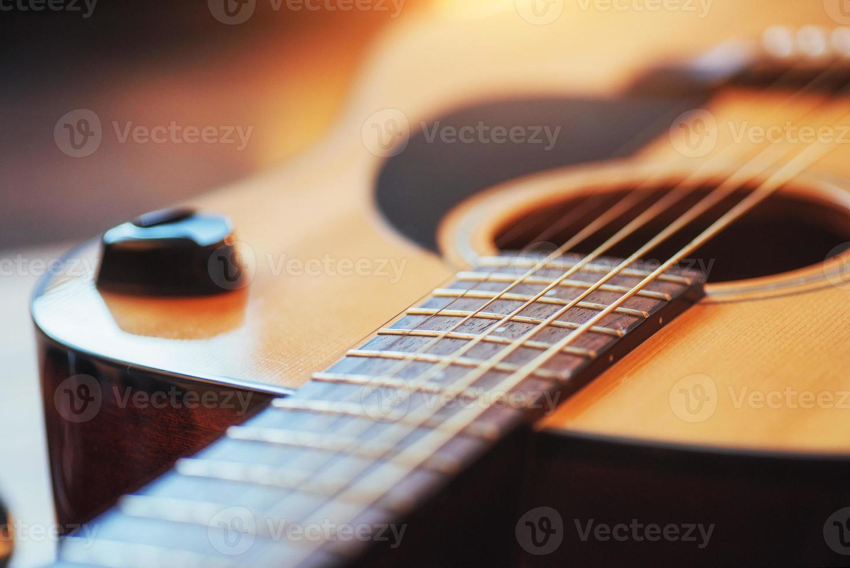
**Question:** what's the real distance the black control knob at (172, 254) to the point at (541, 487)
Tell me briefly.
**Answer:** roughly 109 millimeters

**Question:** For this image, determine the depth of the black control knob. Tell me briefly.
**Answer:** Estimated at 279 millimeters.

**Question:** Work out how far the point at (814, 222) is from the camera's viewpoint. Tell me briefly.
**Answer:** Roughly 338 millimeters from the viewpoint.

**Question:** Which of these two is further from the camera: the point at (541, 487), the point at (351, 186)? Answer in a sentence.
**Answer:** That would be the point at (351, 186).

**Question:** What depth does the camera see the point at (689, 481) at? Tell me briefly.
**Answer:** Around 211 millimeters.

